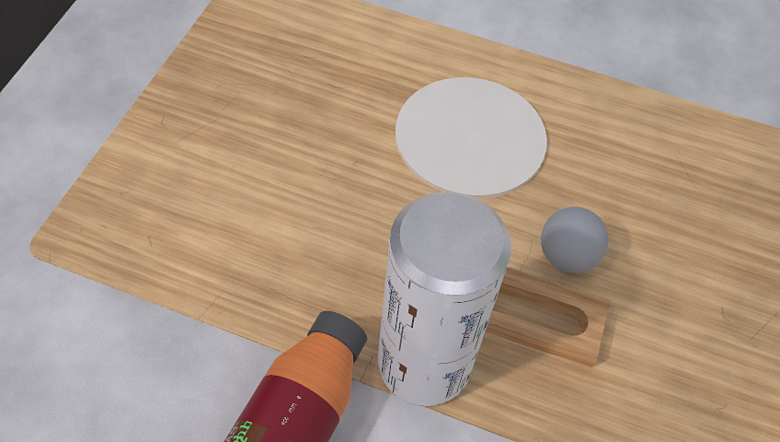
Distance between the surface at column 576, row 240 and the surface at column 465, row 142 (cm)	11.6
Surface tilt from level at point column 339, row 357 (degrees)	41
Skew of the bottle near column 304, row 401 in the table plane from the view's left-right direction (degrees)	64
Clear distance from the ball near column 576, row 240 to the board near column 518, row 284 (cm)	0.9
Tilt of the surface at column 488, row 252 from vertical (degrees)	90
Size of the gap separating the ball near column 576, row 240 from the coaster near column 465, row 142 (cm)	4.0
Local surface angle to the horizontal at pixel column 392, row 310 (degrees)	90
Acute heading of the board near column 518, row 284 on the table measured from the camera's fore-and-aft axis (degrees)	76
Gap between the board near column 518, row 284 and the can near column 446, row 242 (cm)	0.7
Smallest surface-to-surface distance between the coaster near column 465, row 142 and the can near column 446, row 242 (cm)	9.3
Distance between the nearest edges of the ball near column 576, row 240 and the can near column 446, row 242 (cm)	7.0
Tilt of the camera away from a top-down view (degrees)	34
